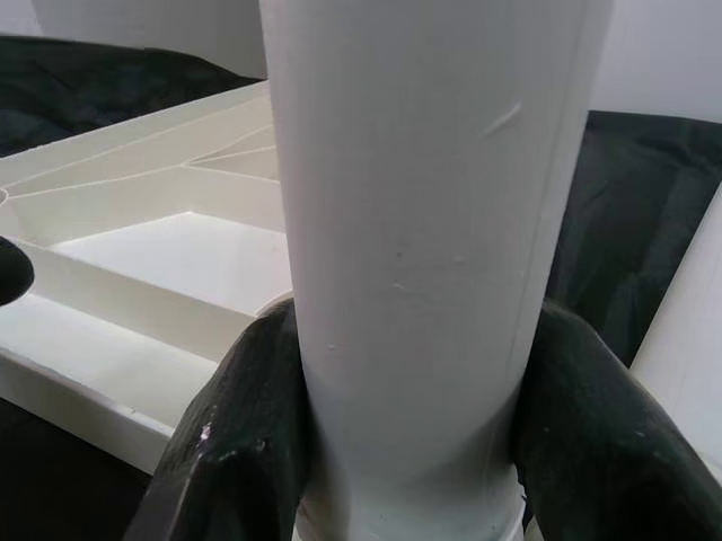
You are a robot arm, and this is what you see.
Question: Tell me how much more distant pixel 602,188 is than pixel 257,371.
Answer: 25.5 centimetres

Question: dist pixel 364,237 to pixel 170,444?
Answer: 3.7 centimetres

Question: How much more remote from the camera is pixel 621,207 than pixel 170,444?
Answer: 23.3 centimetres

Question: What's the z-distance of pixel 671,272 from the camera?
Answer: 22.9 centimetres

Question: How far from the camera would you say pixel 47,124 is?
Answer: 44.4 centimetres

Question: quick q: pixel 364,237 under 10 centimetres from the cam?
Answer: Yes

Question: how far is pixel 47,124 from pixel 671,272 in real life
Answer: 52.8 centimetres

